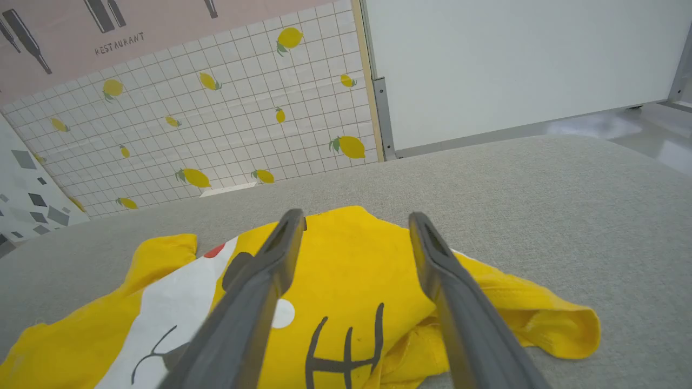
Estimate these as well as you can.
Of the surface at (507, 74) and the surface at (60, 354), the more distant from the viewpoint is the surface at (507, 74).
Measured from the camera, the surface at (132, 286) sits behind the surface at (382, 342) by 96 millimeters.
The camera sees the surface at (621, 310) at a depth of 161 millimeters.
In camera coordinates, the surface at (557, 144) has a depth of 361 millimeters.
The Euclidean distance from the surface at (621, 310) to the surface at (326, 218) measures 207 millimeters.
